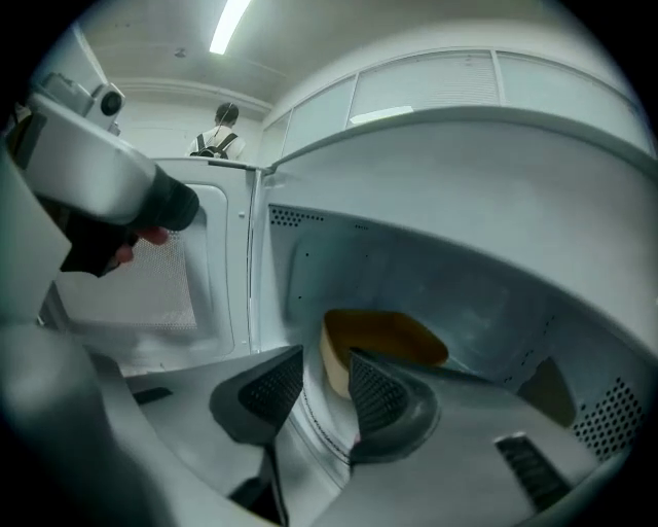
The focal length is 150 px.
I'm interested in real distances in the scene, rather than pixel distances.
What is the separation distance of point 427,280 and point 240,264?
11.80 inches

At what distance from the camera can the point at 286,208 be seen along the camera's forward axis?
0.13 metres

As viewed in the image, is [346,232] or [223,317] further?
[346,232]

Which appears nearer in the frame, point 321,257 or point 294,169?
point 294,169

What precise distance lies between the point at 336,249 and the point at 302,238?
69 millimetres

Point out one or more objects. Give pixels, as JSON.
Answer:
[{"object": "turntable", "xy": [304, 426]}]

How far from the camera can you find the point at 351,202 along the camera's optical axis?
53mm

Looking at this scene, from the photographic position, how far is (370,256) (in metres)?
0.27

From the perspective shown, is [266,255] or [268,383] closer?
[268,383]

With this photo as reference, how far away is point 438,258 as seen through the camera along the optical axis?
0.827 feet

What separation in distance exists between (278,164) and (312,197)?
0.06m

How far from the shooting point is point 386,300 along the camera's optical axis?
1.050 ft

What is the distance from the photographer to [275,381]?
0.07 metres

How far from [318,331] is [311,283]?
7.3 centimetres

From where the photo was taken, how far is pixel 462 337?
206 millimetres

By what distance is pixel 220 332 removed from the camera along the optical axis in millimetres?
153

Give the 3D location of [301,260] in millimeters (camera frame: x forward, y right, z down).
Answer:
(195, -35, -10)

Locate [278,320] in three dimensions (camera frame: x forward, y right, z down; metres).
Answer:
(0.183, -0.063, 0.064)
